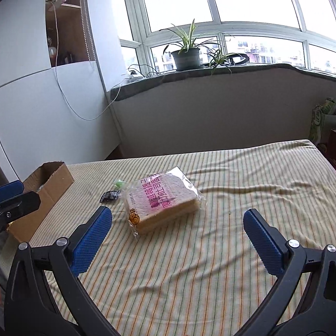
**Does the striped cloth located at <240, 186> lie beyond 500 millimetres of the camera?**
no

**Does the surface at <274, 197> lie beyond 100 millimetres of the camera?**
yes

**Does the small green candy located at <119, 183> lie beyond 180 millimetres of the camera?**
yes

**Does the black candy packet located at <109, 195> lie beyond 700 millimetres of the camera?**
no

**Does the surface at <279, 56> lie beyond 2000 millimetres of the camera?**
no

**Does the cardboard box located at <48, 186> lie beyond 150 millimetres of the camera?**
yes

